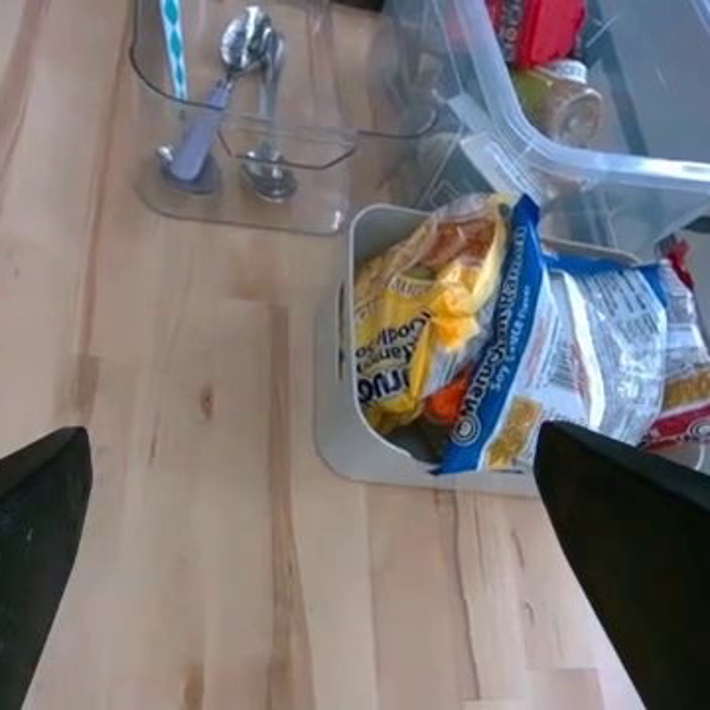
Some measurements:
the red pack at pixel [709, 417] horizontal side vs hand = right
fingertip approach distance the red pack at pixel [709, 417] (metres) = 0.189
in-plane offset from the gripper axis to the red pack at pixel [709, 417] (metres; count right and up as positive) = [0.208, -0.086]
